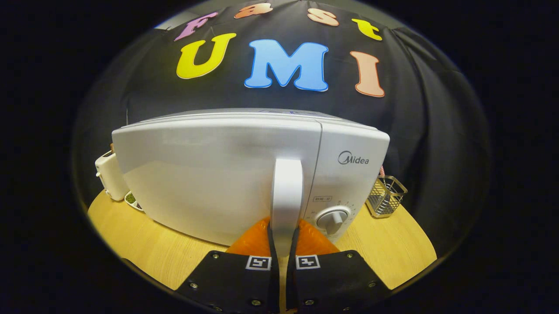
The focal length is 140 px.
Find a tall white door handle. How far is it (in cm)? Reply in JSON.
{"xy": [287, 192], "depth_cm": 9.7}
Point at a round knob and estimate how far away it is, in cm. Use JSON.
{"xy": [332, 219], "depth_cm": 13.2}
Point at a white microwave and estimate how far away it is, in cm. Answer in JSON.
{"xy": [209, 175], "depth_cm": 11.8}
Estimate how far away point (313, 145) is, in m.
0.106
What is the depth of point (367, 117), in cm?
52.4
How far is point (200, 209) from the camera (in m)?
0.141
